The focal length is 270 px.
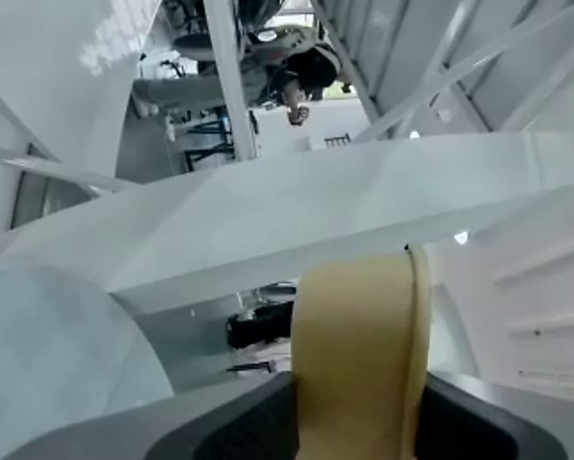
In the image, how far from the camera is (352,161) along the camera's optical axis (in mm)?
565

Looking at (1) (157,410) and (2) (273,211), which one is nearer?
(1) (157,410)

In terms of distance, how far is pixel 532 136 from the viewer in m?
0.603

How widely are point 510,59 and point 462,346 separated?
6168 millimetres

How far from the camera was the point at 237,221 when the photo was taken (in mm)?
519

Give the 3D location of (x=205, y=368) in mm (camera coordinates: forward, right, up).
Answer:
(2015, -678, -1075)

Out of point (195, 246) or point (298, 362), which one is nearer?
point (298, 362)

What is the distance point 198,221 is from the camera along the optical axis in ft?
1.717

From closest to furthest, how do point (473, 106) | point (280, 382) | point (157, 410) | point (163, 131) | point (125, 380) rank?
1. point (157, 410)
2. point (280, 382)
3. point (125, 380)
4. point (473, 106)
5. point (163, 131)

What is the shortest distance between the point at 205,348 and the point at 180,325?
15.81 inches

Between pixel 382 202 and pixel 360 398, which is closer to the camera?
pixel 360 398

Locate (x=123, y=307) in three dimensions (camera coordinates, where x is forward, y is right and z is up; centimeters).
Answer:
(56.6, -36.7, -16.4)

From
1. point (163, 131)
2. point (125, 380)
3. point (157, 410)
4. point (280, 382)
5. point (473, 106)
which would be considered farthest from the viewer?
point (163, 131)

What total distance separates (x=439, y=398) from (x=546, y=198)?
0.913 m

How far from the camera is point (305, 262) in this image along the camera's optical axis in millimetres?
595

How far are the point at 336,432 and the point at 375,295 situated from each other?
0.194 feet

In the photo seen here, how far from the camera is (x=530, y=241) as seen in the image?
359.6cm

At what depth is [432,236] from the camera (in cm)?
64.5

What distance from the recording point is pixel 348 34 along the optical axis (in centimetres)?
88.3

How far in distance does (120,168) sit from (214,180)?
1.559 metres

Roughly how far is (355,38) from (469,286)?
626.2 centimetres

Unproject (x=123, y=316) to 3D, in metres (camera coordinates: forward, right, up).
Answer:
(0.499, -0.325, -0.163)

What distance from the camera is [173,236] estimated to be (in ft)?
1.687
